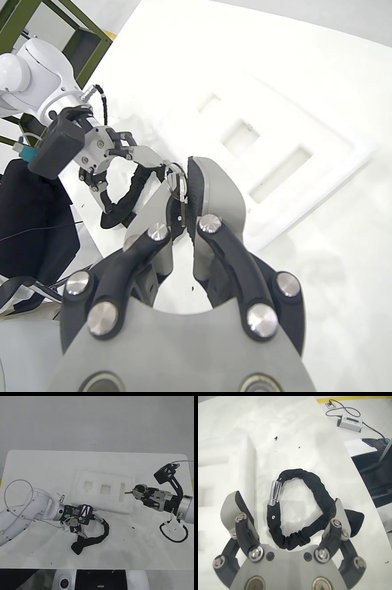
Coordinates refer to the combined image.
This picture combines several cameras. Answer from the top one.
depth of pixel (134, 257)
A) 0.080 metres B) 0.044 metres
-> A) 0.080 metres
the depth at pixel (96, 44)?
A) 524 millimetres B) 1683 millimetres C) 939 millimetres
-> C) 939 millimetres
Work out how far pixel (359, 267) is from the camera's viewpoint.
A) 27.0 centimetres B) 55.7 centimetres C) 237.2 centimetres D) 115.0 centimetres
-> A) 27.0 centimetres
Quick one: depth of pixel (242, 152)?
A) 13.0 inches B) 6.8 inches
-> A) 13.0 inches
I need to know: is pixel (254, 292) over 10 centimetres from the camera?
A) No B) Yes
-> A) No
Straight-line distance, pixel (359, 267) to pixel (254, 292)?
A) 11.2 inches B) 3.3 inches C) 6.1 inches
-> A) 11.2 inches
